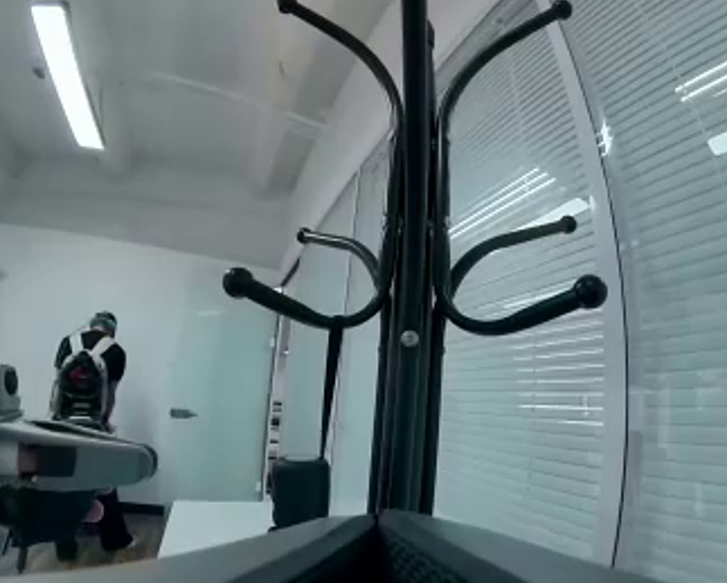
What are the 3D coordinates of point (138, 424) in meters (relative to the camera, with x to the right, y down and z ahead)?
(-2.025, 1.104, 2.585)

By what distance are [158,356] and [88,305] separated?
2.778 ft

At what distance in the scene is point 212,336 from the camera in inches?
121.37

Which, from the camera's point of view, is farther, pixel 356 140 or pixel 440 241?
pixel 356 140

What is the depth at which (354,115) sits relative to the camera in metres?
2.080

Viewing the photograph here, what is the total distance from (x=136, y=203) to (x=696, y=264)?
407.9 cm

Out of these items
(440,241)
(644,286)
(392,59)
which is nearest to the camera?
(440,241)

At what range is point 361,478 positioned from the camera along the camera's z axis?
103.9 cm

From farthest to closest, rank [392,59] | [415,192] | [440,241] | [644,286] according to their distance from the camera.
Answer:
[392,59] > [644,286] > [440,241] > [415,192]

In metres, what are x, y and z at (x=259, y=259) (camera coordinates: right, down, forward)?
(-1.089, -0.346, 3.570)

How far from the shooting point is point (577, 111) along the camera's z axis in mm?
593

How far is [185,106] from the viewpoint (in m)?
2.660

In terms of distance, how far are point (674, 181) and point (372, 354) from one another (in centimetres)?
96.9

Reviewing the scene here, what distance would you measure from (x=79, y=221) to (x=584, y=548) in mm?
4233

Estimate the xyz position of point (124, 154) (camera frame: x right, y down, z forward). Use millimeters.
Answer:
(-2379, -1445, 3040)

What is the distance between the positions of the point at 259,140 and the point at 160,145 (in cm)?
102.4

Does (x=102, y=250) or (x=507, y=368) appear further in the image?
(x=102, y=250)

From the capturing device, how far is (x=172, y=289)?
3.070m

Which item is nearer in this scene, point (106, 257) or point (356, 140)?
point (356, 140)

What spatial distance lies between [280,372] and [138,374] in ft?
4.313

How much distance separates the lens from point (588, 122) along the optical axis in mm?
566

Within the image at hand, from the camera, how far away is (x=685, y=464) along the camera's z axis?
0.986 ft

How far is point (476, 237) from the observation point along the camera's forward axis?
32.16 inches
